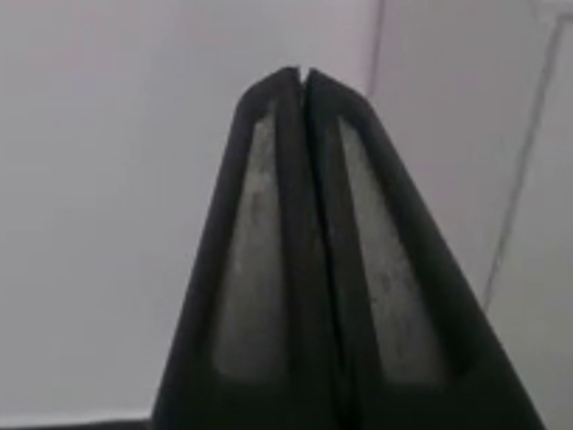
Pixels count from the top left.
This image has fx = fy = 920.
Does the surface at (x=560, y=414) sit beyond the 0.3 m mark from the camera?
Yes.
How much distance lies between the surface at (x=498, y=1) and the surface at (x=560, y=414), point to point, in meters? No need to be exact.
0.29
Does the surface at (x=498, y=1) sit beyond the 1 m mark from the camera?
No.
How much is the distance from the surface at (x=37, y=23) to the surface at (x=501, y=276), in meters? No need to be exact.
0.38
how far away is the surface at (x=198, y=125) from the camera in this shot
(in meters) No need to be exact.
0.76
Would the surface at (x=251, y=29) be more than 0.29 m from the camera in this shot?
Yes.
Okay, the surface at (x=501, y=276) versus the surface at (x=37, y=23): which one's closer to the camera?
surface at (x=501, y=276)
